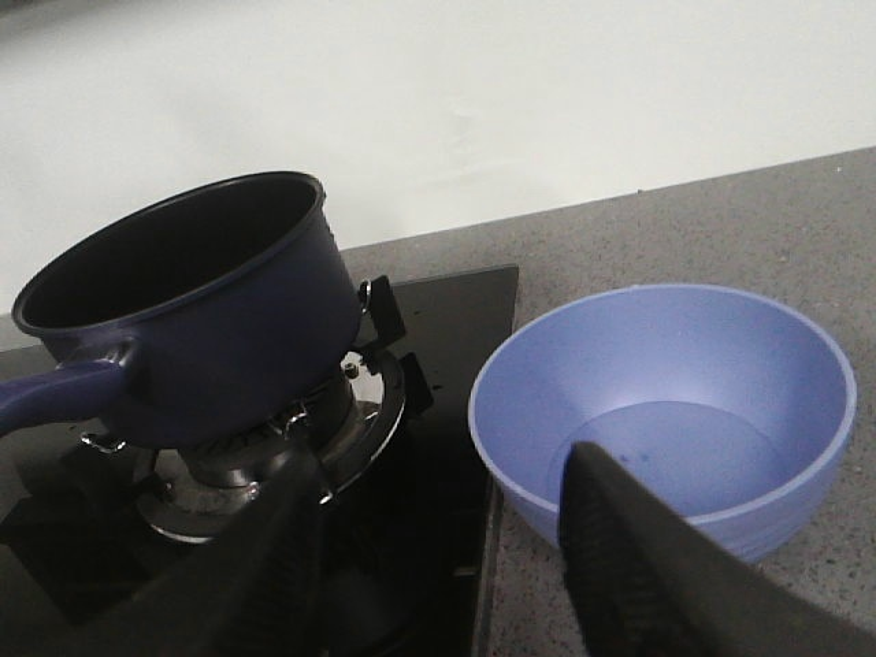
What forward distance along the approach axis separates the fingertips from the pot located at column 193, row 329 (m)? 0.188m
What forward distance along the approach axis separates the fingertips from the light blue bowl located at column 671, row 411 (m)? 0.190m
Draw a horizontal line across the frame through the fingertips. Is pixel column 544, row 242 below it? no
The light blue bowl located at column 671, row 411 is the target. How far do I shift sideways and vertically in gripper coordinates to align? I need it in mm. 113mm right / 88mm down
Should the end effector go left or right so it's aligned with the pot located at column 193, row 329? left
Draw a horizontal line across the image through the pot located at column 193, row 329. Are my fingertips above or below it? below
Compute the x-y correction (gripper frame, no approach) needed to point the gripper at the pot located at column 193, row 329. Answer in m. 0.112m left / 0.043m down
